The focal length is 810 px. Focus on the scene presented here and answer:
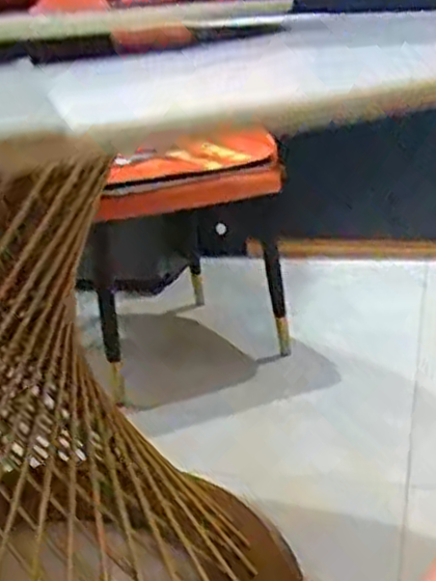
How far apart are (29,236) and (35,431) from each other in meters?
0.234

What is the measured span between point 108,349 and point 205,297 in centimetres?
57.7

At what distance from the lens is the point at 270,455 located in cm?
171.3

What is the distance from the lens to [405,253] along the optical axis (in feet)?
6.623

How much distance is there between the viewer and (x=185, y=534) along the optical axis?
102.7 cm

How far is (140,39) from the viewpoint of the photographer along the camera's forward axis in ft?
2.013

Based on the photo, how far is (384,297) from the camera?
199.1 centimetres

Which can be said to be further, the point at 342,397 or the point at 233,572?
the point at 342,397

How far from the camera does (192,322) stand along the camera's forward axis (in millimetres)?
2290

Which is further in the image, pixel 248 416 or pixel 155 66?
pixel 248 416

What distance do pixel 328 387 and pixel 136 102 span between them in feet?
4.230

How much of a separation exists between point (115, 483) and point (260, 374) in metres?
0.864

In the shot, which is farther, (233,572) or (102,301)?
(102,301)

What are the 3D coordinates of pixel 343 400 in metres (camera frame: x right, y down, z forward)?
(0.288, 0.255, 1.836)

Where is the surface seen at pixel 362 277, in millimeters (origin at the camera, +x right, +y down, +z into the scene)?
(358, -30, 1993)

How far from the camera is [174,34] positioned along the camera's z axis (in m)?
0.643

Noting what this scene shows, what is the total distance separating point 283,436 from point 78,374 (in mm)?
871

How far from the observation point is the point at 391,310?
198.1 centimetres

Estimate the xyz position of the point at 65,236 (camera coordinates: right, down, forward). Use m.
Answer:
(-0.154, -0.053, 0.844)

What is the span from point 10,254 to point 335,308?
1.239 metres

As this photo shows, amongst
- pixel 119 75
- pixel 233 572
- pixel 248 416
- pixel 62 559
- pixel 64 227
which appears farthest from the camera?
pixel 248 416

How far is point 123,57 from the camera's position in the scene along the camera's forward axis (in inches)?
23.46

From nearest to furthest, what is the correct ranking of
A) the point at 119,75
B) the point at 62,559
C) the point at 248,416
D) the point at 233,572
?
the point at 119,75 → the point at 62,559 → the point at 233,572 → the point at 248,416
